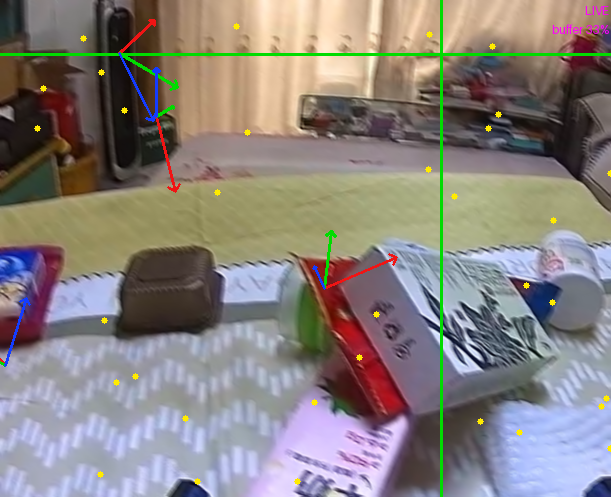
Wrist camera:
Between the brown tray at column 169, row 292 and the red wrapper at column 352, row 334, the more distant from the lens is the brown tray.
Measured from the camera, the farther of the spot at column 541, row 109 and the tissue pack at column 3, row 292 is the spot at column 541, row 109.
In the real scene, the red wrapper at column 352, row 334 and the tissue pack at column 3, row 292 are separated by 25.0cm, point to point.
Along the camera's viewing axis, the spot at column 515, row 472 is 22.7cm out.
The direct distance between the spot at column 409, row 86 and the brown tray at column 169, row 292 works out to 271.3cm.
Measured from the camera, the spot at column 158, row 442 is 25.3cm away.
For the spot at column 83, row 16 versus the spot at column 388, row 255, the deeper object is the spot at column 83, row 16.
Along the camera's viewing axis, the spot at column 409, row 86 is 279.9cm out.
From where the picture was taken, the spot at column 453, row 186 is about 49.6cm away.
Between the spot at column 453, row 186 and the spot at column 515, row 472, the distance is 31.9cm.
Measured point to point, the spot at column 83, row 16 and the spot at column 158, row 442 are 247.0cm apart.
